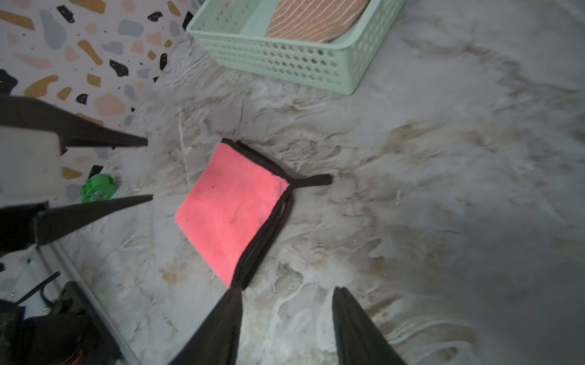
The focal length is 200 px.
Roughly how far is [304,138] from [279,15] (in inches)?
9.26

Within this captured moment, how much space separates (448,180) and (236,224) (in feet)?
0.807

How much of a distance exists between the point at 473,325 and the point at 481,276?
1.48 inches

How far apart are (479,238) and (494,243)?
10 millimetres

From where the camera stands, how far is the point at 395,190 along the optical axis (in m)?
0.224

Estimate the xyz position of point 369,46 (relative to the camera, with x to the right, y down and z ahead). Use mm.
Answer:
(105, -163, 263)

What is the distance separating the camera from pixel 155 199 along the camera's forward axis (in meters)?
0.375

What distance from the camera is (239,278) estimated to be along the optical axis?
24.3cm

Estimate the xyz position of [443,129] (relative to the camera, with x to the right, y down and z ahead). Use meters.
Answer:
(0.171, -0.053, 0.225)

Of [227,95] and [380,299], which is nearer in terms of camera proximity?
[380,299]

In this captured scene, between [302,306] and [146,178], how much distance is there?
0.376 metres

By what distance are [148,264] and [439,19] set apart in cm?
53.9

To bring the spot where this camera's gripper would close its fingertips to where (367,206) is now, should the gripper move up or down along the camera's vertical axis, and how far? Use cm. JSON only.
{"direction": "up", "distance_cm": 2.4}

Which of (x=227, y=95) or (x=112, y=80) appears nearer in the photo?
(x=227, y=95)

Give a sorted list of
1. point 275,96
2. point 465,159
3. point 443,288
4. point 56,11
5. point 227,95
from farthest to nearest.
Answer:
point 56,11, point 227,95, point 275,96, point 465,159, point 443,288

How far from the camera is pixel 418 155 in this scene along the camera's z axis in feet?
0.743

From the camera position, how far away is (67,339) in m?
0.296

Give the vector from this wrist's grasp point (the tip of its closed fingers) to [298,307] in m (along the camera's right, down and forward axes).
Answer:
(0.010, 0.076, 0.126)

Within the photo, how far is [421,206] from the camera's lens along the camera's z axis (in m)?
0.209

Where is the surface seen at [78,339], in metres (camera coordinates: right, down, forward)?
(-0.313, 0.220, 0.304)

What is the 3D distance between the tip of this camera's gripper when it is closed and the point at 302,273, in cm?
14.5

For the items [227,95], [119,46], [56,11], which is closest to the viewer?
[227,95]

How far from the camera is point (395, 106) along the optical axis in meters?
0.256

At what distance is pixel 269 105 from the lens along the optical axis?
0.344 meters

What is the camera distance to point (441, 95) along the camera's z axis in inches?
9.42

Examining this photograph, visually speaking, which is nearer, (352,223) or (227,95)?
(352,223)

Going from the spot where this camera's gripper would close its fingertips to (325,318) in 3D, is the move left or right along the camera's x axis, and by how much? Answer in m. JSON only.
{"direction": "right", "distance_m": 0.037}
